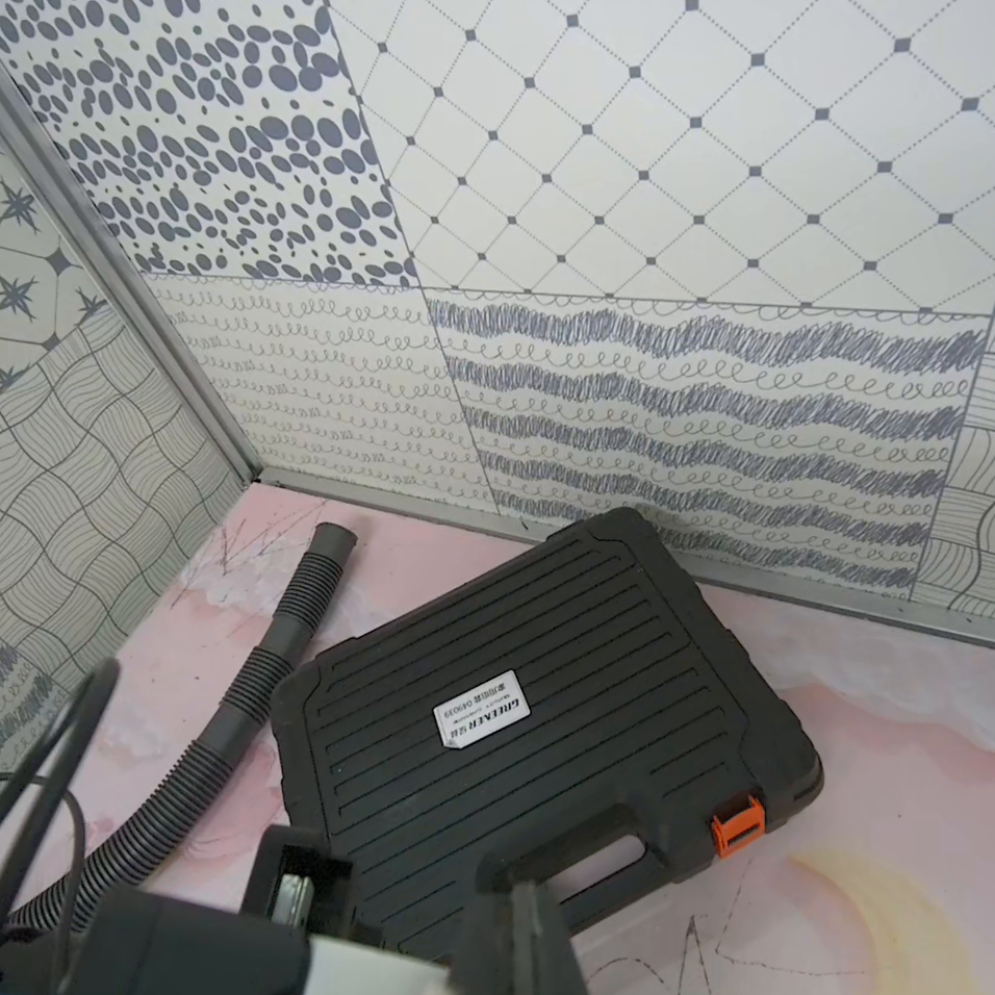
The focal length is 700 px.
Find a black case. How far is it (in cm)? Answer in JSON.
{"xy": [656, 735], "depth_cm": 49.9}
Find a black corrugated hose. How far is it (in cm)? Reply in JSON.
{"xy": [150, 834], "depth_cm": 59.6}
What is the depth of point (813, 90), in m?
0.371
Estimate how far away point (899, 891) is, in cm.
47.3
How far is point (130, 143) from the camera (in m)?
0.628
